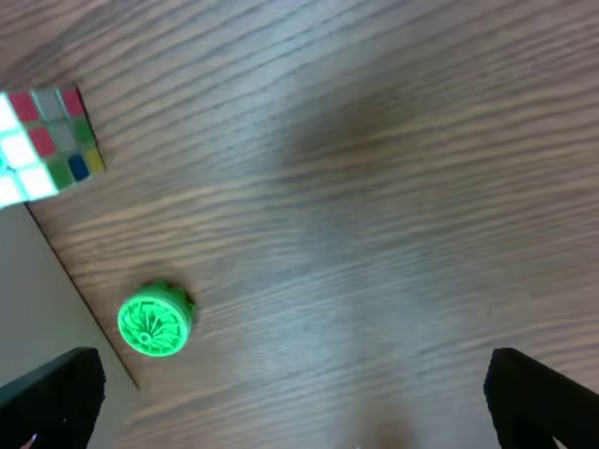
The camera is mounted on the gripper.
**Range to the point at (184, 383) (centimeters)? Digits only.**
33.3

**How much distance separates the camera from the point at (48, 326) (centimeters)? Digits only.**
27.0

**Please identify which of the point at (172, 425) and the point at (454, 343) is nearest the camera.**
point at (454, 343)

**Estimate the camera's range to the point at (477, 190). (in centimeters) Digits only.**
25.9

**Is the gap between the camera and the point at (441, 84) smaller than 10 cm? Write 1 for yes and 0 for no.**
0

